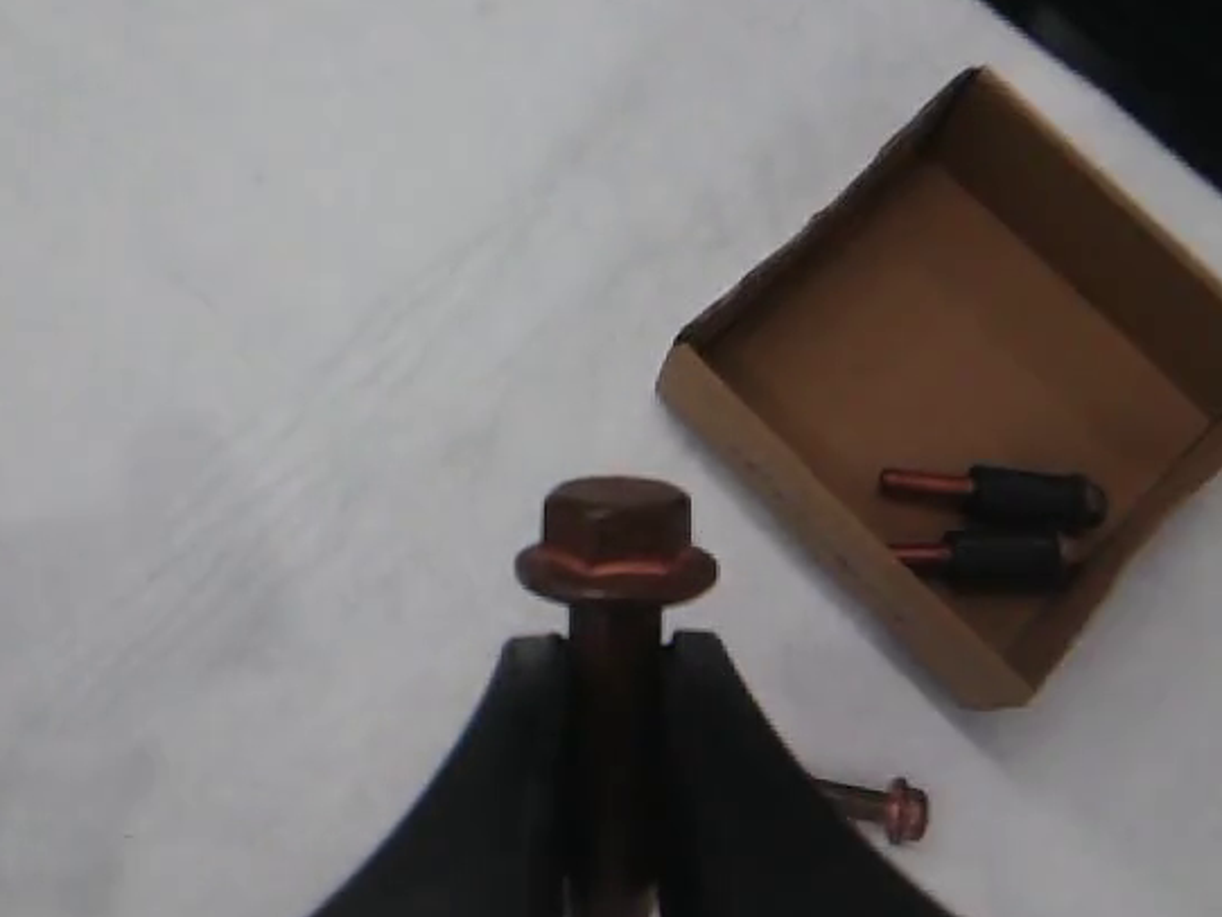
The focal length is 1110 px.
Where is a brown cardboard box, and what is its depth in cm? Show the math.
Pixel: (983, 303)
Opposite edges: (817, 556), (1137, 209)
Span in the image = √((1137 − 817)² + (556 − 209)²) = 472 px
True span ≈ 15.9 cm
Distance from the camera = focal length × true span / span in the image = 1110 × 15.9 / 472 = 37.4 cm
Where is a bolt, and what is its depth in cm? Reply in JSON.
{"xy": [617, 559], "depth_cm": 9.9}
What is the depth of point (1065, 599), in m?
0.369
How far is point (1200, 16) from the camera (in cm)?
45.9
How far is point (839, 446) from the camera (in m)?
0.396
